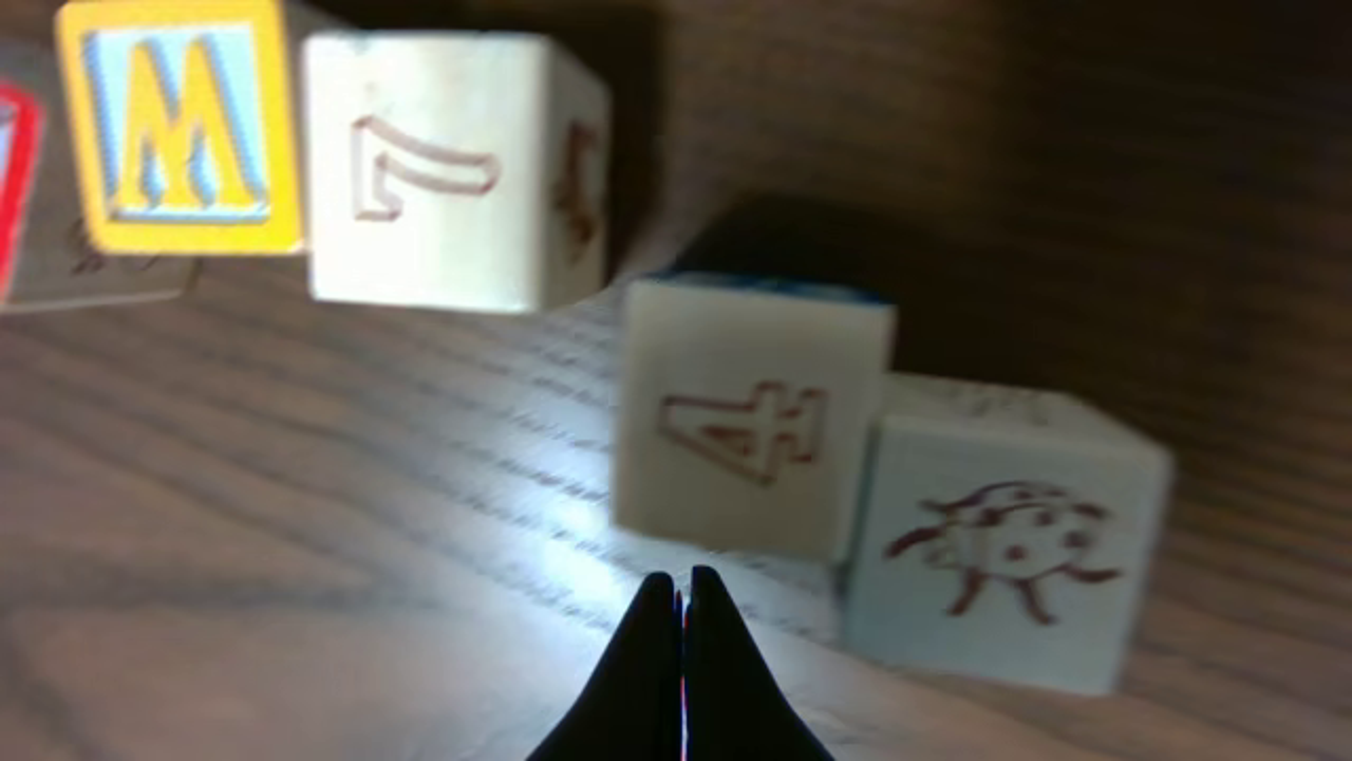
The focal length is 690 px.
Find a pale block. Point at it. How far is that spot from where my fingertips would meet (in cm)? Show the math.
Where the fingertips would meet: pixel (668, 629), depth ≈ 9.5 cm
Pale block: pixel (1017, 493), depth ≈ 7.4 cm
Forward = object depth - fingertip depth = 7.4 - 9.5 = -2.1 cm
Right of the fingertips ≈ 3.8 cm
Down from the fingertips ≈ -2.2 cm
Straight-line distance = √(forward² + right² + down²) = √((-2.1)² + 3.8² + (-2.2)²) = 4.9 cm
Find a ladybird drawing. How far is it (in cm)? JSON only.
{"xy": [1017, 535], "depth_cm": 7.5}
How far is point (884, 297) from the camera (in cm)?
10.1
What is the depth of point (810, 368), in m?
0.074
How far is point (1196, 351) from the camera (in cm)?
9.6
